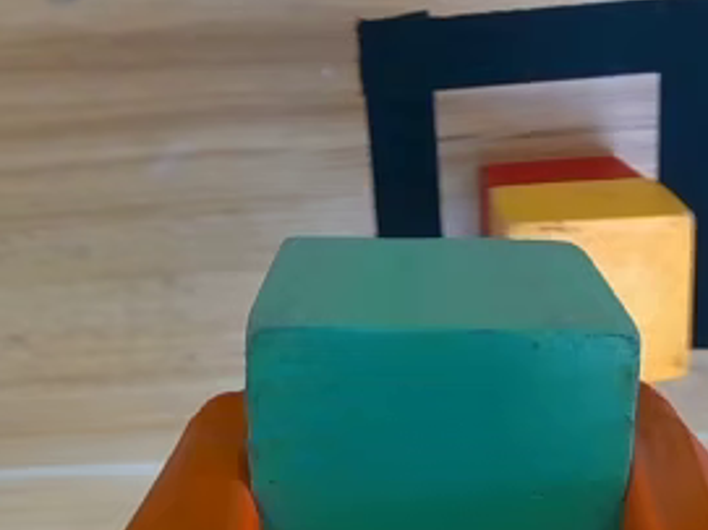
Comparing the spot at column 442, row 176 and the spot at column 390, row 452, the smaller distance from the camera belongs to the spot at column 390, row 452.
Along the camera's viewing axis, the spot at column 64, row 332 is 319 mm out.
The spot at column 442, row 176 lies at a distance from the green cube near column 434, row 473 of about 195 mm.
